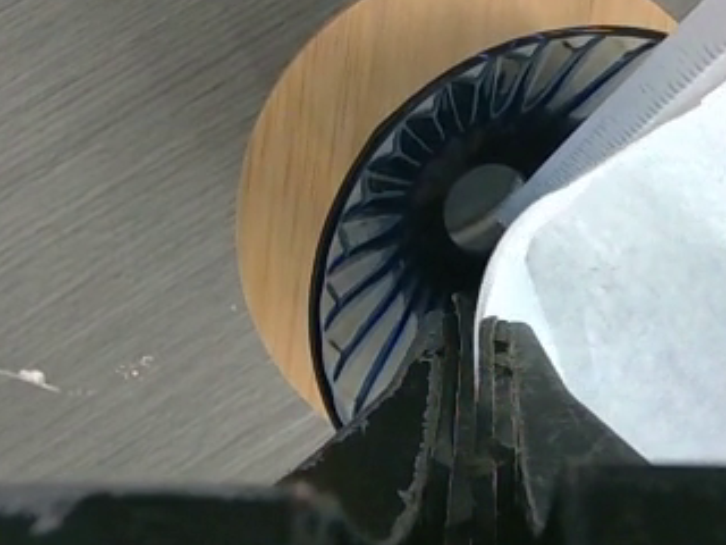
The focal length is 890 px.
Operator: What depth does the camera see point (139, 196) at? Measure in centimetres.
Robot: Measured from the camera, point (139, 196) is 33.1 centimeters away.
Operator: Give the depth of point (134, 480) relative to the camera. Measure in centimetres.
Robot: From the lens, point (134, 480) is about 36.4 centimeters away.
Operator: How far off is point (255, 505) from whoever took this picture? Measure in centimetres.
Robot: The estimated depth of point (255, 505) from the camera is 3.5 centimeters.
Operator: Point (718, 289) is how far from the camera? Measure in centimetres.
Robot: The distance from the camera to point (718, 289) is 13.4 centimeters.
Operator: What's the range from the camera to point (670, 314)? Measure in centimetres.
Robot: In camera coordinates, point (670, 314) has a depth of 13.5 centimeters.
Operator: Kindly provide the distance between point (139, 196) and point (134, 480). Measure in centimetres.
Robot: A string stretched from point (139, 196) to point (134, 480) would measure 11.2 centimeters.
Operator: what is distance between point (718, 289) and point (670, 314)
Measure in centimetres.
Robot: Point (718, 289) and point (670, 314) sit about 0.8 centimeters from each other.
